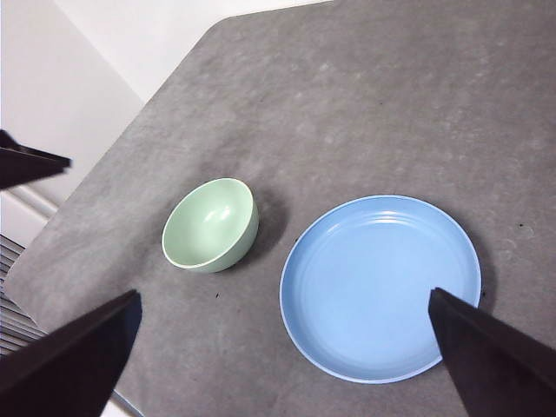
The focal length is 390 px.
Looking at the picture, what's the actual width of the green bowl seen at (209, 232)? 13.1 cm
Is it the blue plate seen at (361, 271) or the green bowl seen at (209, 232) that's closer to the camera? the blue plate
